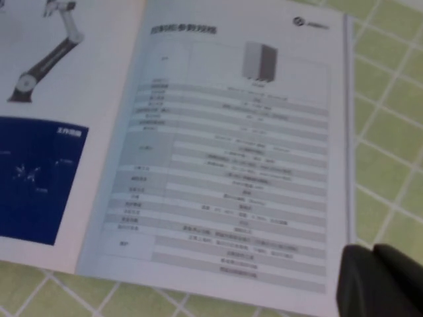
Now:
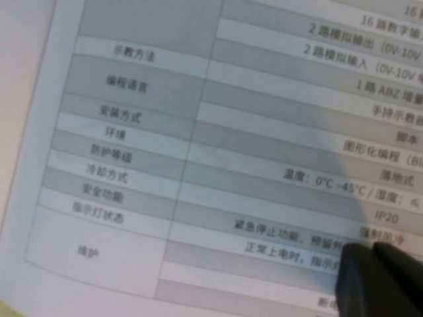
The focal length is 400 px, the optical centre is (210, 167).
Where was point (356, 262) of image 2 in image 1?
on the gripper
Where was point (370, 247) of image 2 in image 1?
on the gripper
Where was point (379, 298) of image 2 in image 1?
on the gripper
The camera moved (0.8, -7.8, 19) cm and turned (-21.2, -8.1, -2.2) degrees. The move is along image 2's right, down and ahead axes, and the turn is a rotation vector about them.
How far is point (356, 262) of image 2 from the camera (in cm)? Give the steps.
Match in image 1: it moves with the camera, so can't triangulate
Depth ≈ 10.4 cm
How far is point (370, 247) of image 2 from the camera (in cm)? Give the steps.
Match in image 1: it moves with the camera, so can't triangulate
Depth ≈ 11.7 cm
